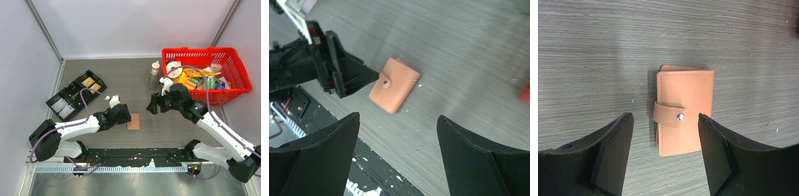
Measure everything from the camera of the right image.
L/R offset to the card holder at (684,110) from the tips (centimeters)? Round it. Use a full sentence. The sideways correction needed to align the end effector with the card holder at (684,110) is 2 cm right.
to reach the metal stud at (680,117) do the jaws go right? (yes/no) yes
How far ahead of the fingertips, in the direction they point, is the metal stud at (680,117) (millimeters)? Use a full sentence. In the pointing direction, the distance still to close between the jaws and the metal stud at (680,117) is 21 mm.
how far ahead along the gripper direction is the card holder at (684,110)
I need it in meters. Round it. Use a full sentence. Measured along the approach axis, the fingertips are short of the card holder at (684,110) by 0.03 m.
